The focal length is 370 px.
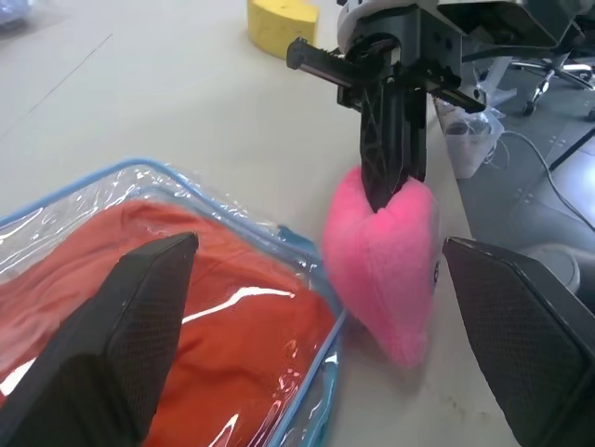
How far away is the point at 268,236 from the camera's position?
24.5cm

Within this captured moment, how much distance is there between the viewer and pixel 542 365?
6.4 cm

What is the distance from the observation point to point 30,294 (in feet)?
0.59

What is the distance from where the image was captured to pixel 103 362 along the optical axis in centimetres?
5.7

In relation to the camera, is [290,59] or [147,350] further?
[290,59]

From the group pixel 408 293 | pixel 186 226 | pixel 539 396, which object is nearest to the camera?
pixel 539 396

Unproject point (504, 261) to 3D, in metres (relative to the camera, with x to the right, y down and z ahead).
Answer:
(0.043, 0.008, 0.075)

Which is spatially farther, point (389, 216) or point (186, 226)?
point (186, 226)

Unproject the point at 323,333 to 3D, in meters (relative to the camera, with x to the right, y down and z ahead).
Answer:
(0.014, 0.058, 0.195)

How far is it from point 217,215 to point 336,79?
4.67 inches

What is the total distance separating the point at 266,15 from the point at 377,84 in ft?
0.96

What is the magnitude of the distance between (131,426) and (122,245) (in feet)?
0.54

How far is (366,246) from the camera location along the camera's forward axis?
0.16 metres

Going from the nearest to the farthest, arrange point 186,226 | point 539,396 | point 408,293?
1. point 539,396
2. point 408,293
3. point 186,226

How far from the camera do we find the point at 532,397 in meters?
0.07

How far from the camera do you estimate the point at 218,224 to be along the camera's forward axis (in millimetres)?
242

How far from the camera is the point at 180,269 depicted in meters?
0.09

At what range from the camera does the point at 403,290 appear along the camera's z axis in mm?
159

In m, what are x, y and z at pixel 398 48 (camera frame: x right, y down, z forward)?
(0.050, -0.086, 0.178)

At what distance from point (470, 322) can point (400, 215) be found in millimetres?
79

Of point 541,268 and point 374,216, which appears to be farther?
point 374,216

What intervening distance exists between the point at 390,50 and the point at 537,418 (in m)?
0.17
